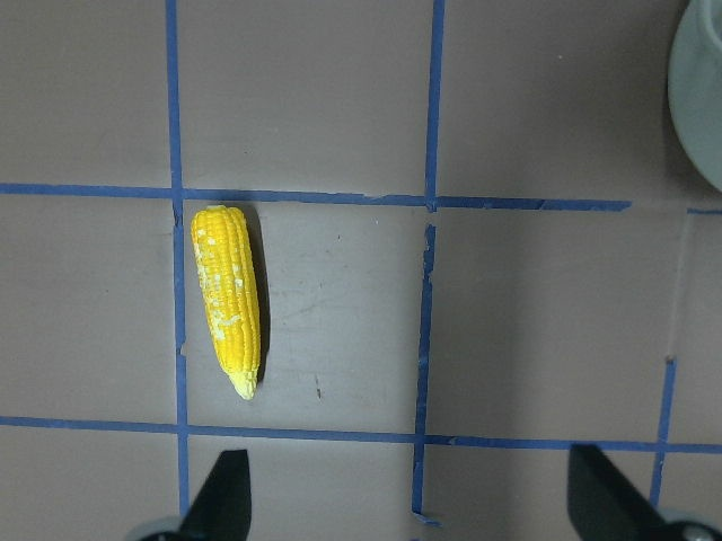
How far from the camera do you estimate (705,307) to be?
49.3cm

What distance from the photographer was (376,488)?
0.54 metres

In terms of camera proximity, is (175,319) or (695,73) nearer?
(695,73)

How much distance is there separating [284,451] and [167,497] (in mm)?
135

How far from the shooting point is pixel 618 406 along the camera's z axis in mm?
513

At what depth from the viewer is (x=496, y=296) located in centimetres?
49.7

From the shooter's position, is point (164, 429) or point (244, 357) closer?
point (244, 357)

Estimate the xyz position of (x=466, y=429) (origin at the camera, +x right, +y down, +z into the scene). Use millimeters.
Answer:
(95, 159, 521)

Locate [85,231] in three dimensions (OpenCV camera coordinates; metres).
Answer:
(-0.268, -0.035, 0.496)

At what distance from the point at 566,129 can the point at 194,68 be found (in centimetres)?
33.3

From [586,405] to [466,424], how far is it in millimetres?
117

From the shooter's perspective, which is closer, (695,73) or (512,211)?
(695,73)

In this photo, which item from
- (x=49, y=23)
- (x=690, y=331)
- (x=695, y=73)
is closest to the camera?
(x=695, y=73)

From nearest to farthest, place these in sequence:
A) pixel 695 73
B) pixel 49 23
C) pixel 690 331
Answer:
1. pixel 695 73
2. pixel 49 23
3. pixel 690 331

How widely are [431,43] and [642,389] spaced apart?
37.9 centimetres

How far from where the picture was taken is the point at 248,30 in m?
0.46

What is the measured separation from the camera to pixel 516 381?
0.51 m

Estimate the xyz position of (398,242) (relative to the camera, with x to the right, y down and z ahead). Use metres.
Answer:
(0.027, -0.024, 0.490)

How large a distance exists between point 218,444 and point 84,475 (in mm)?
147

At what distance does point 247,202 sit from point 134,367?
0.20 metres

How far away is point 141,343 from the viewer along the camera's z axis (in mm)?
515

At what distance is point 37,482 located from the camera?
21.47 inches

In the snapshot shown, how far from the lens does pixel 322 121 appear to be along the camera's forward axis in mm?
471
